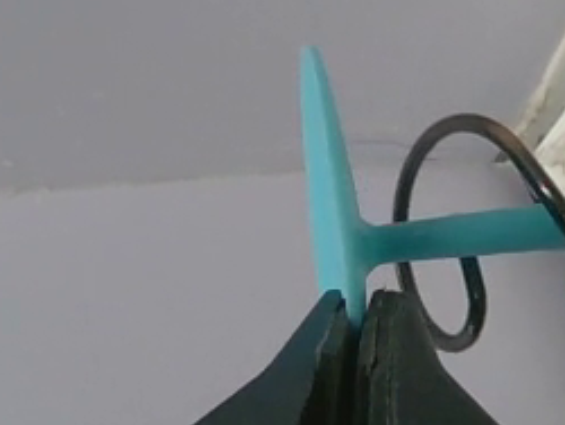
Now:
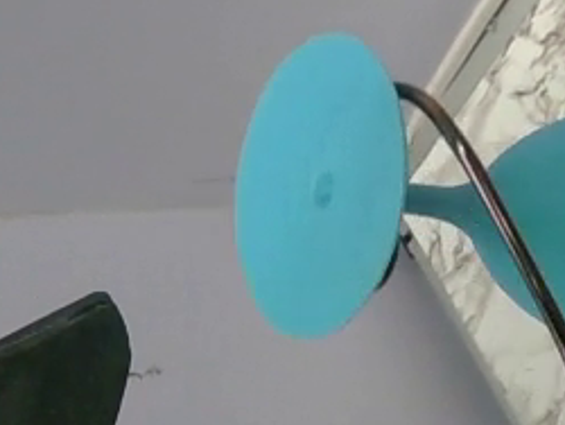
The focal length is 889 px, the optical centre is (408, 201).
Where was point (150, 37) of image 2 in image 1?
[270, 0]
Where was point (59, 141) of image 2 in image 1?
[186, 108]
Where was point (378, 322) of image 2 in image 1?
[510, 287]
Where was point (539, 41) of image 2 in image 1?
out of view
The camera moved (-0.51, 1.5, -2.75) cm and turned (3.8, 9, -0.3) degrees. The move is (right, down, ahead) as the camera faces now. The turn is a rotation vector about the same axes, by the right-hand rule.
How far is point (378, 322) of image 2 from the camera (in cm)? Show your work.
In image 1: (510, 287)
Lens distortion: small
Corrected for the turn = (510, 287) rotated by (-3.8, -9, 0.3) degrees = (370, 347)
Parallax in y = 347 − 322 = 25 px
Pixels from centre = 347 − 201 = 146 px
Depth = (focal length × move down − pixels from centre × move ahead) ÷ parallax = (889 × 1.5 − 146 × (-2.75)) ÷ 25 = (1333.5 − (-401.5)) ÷ 25 = 1735 ÷ 25 = 69.4 cm
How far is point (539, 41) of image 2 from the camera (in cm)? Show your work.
In image 1: out of view, so can't triangulate
Estimated depth ≈ 60.4 cm
